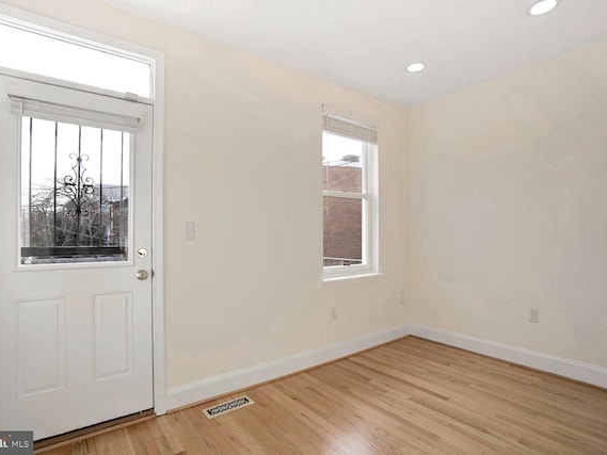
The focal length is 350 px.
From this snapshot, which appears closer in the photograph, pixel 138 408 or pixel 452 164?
pixel 138 408

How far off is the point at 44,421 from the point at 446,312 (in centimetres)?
350

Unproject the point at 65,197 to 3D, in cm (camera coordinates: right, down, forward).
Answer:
(-143, -18, 209)

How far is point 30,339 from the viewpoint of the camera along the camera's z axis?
6.43 feet

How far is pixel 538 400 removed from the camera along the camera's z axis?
2531mm

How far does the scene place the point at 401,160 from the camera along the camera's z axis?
160 inches

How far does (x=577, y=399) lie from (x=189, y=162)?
3276mm

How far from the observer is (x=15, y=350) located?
1.92 metres

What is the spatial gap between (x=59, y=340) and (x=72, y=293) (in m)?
0.27

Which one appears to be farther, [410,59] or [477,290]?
[477,290]

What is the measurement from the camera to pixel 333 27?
8.03ft

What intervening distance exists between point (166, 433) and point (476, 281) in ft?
9.83

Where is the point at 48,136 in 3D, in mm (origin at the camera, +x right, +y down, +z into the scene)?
(-1488, -529, 2029)

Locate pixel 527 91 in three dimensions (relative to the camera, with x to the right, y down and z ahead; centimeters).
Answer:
(199, -121, 312)

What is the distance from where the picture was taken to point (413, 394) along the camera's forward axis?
263 cm

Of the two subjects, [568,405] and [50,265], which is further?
[568,405]

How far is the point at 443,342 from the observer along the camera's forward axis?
3766 millimetres

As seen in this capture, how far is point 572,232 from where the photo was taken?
9.46 feet

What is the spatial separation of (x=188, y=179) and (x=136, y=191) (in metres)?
0.35

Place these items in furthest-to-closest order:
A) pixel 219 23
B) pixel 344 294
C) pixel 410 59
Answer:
pixel 344 294 > pixel 410 59 > pixel 219 23

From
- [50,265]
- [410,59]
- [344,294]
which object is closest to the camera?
[50,265]

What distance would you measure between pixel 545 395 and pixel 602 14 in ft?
8.81

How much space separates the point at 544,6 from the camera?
2237 millimetres
